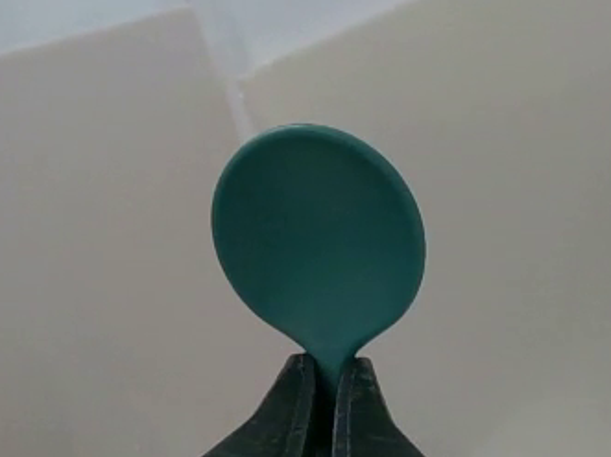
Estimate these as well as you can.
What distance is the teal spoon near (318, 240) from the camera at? About 139 millimeters.
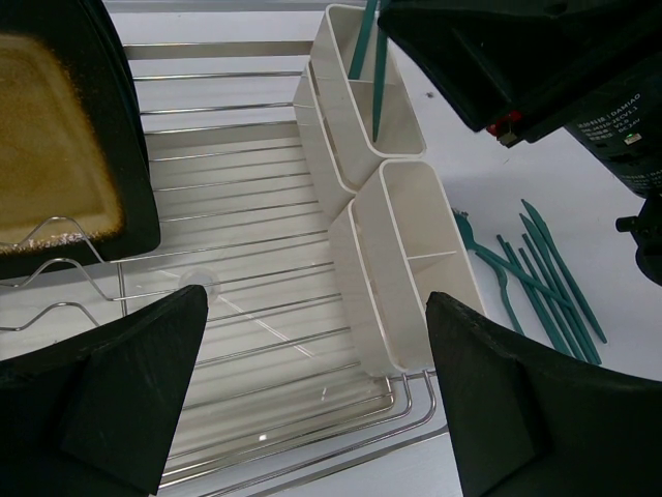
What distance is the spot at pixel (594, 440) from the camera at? About 56 millimeters.
